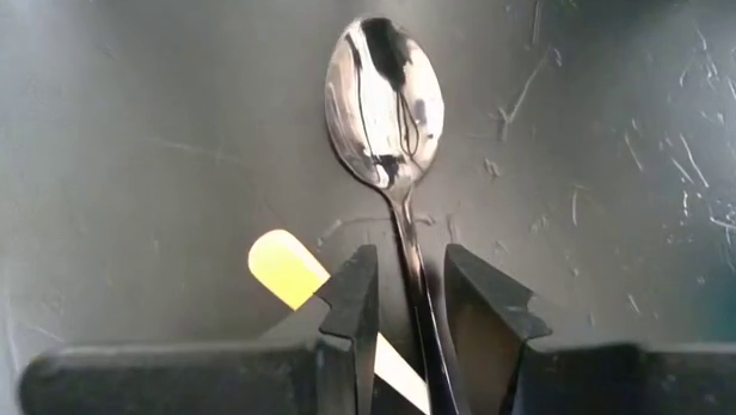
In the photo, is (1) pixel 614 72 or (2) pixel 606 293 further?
(1) pixel 614 72

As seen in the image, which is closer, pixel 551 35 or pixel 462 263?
pixel 462 263

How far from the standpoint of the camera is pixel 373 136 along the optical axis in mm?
127

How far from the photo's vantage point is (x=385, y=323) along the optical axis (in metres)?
0.12

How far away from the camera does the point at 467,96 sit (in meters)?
0.14

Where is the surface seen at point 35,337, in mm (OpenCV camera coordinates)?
(-94, 37, 109)

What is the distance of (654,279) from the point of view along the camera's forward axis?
126 millimetres

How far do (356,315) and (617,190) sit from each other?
11.3 centimetres

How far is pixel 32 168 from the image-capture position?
123mm

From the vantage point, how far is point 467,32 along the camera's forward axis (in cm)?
14.9

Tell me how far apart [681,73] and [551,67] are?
0.05 metres

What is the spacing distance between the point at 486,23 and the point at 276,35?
3.19 inches

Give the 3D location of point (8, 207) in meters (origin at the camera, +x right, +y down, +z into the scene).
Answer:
(-0.110, 0.000, 0.119)

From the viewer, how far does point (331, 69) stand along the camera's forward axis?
0.438 ft

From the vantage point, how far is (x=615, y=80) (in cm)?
14.7

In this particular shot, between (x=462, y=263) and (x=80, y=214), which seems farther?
(x=80, y=214)

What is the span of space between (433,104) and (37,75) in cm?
13.5

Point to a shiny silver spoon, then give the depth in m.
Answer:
(387,92), 0.130 m
